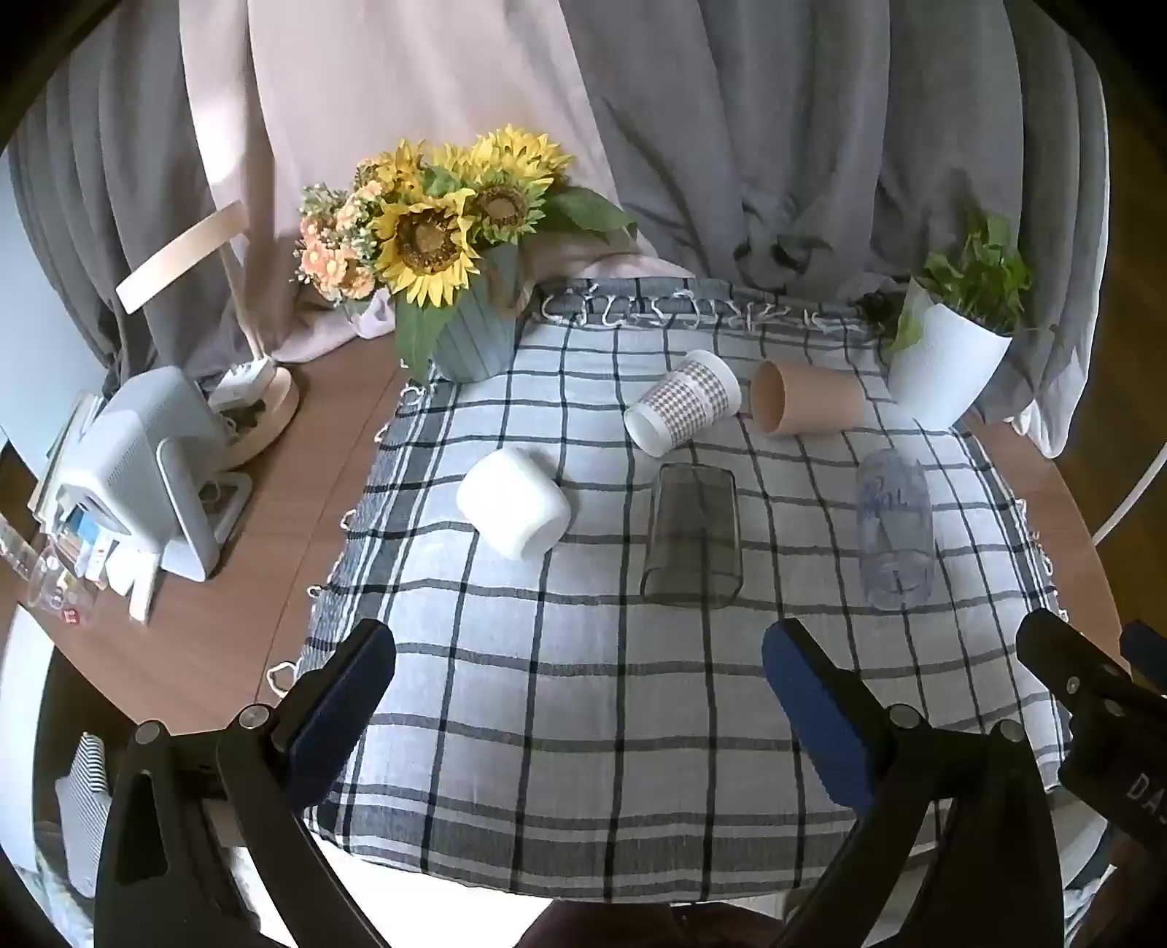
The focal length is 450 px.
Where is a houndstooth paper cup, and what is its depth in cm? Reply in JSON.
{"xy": [699, 393], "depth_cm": 37.1}
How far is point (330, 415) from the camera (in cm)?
48.8
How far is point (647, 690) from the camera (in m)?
0.274
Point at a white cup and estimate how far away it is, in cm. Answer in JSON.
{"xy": [520, 511], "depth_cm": 30.6}
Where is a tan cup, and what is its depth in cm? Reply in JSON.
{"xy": [792, 396], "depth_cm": 35.9}
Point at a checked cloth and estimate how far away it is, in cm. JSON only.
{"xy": [565, 735], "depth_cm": 25.8}
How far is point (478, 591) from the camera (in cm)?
32.7
